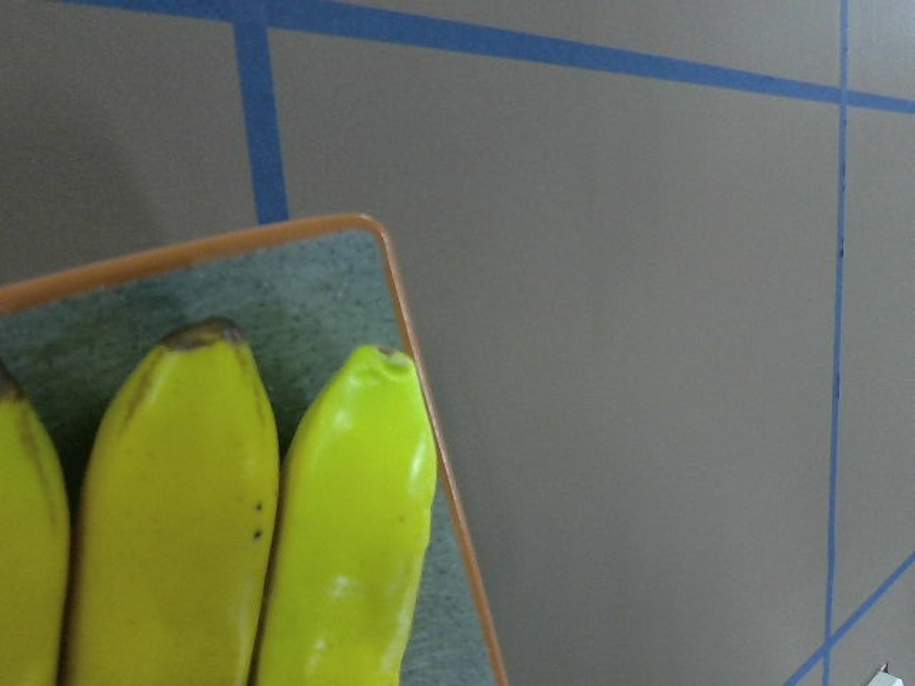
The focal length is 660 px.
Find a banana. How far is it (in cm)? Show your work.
Position in the image: (182, 472)
Opposite edges: (82, 496), (275, 515)
Apparent size = √((275 − 82)² + (515 − 496)²) = 194 px
Actual size ≈ 3.4 cm
Distance = focal length × actual size / apparent size = 660 × 3.4 / 194 = 11.6 cm
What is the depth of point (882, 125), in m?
0.48
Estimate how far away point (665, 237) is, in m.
0.32
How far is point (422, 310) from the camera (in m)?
0.24
